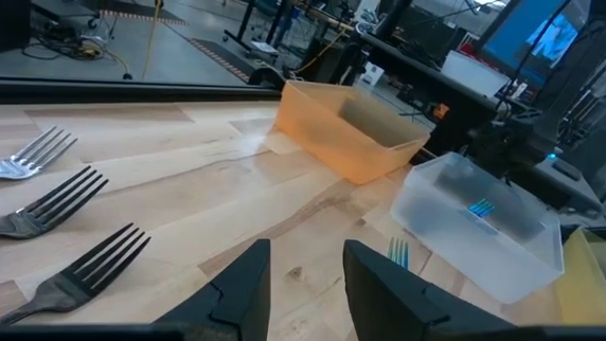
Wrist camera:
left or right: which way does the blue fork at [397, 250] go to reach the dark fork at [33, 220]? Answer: left
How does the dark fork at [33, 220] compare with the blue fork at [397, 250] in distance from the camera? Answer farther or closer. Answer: closer
